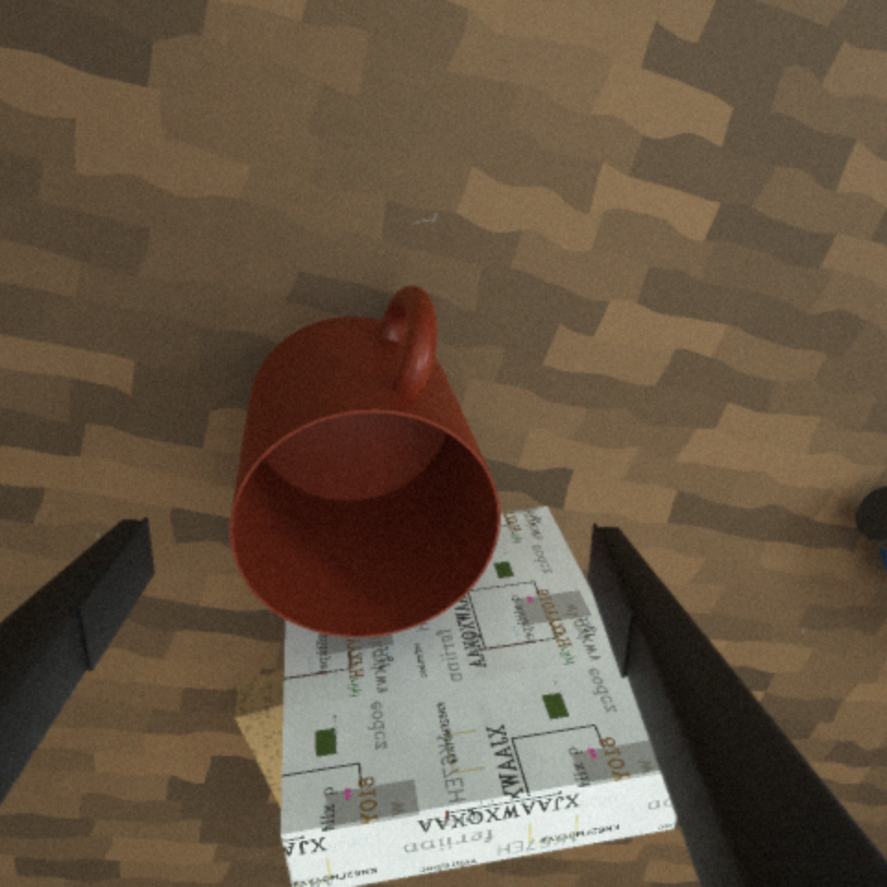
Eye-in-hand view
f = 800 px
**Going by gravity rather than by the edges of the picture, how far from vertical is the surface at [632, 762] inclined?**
0°

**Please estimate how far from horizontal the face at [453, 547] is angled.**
89°

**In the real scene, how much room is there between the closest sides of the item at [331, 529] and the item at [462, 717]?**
16 mm

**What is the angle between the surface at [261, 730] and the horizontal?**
0°

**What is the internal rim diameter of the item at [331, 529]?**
90 mm

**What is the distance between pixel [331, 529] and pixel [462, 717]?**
107 mm

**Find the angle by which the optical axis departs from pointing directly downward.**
29°

